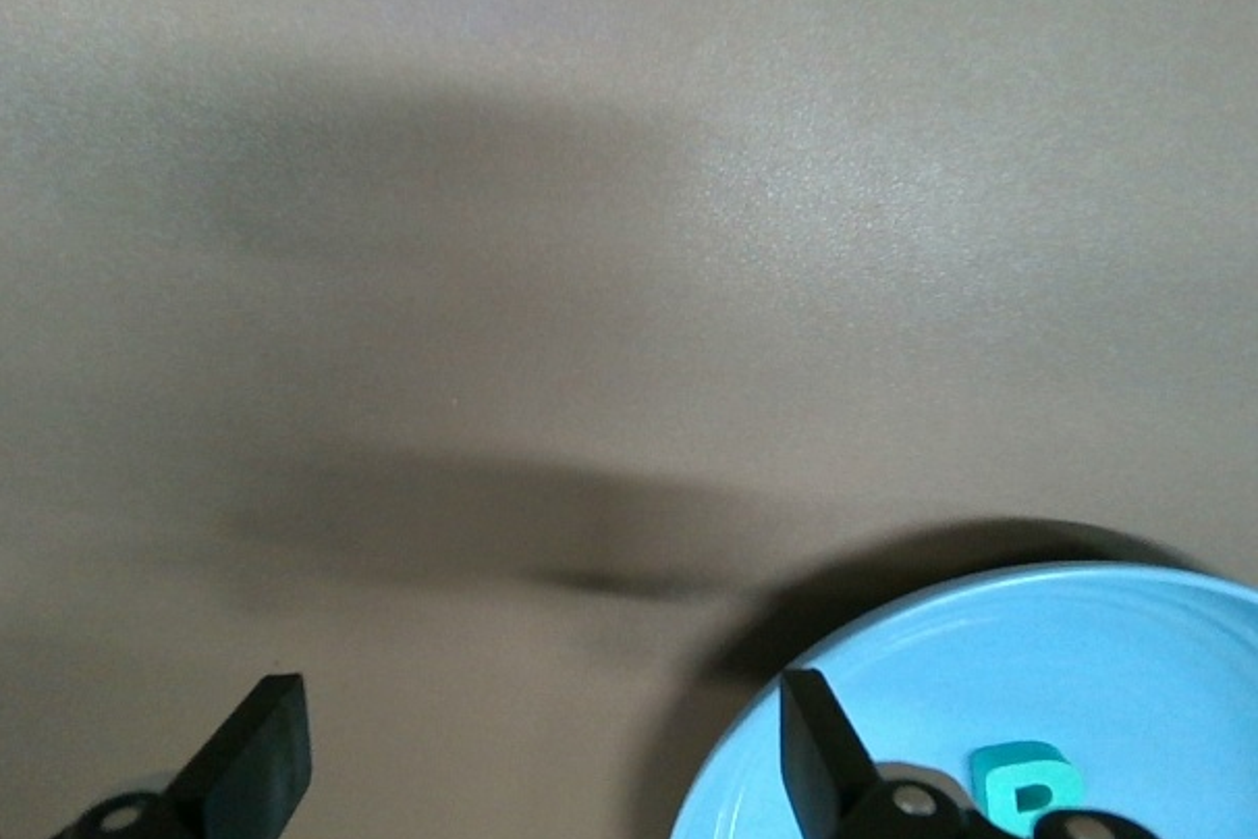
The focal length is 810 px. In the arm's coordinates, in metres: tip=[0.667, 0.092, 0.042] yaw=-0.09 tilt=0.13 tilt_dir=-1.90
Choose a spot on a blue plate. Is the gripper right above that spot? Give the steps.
Blue plate: at (1155, 659)
Where the gripper would land: (559, 579)
Error right in the image ≈ 0.154 m
Error up in the image ≈ -0.021 m
Image right, in the arm's axes = (cos(yaw), sin(yaw)) = (cos(-0.09), sin(-0.09)) = (0.996, -0.090)
Image up, in the arm's axes = (-sin(yaw), cos(yaw)) = (0.090, 0.996)
Move = error right × image right + error up × image up = 0.154 × (0.996, -0.090) + (-0.021) × (0.090, 0.996) = (0.151, -0.035) m
Goal = tip + move = (0.667, 0.092) + (0.151, -0.035) = (0.818, 0.057) m
Length of the move = √(0.151² + (-0.035)²) = 0.155 m
Lined up (within 0.02 m)? 0.155 ≥ 0.02, so no
